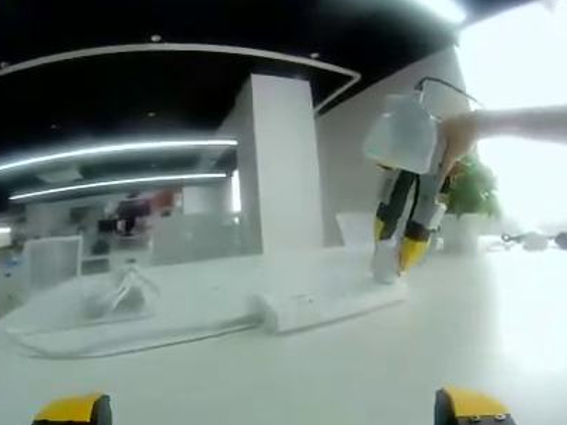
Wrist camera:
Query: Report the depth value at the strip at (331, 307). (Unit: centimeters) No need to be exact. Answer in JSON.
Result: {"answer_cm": 30}
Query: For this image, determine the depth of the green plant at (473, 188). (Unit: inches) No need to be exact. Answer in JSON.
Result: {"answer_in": 32}
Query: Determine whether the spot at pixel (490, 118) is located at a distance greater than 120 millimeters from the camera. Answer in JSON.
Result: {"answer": true}
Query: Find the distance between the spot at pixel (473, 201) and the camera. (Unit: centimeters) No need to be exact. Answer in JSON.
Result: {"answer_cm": 81}
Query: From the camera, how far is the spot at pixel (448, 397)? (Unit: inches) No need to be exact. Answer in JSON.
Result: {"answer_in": 3}
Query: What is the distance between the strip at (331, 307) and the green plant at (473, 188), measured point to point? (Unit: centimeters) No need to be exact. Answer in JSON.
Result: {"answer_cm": 77}
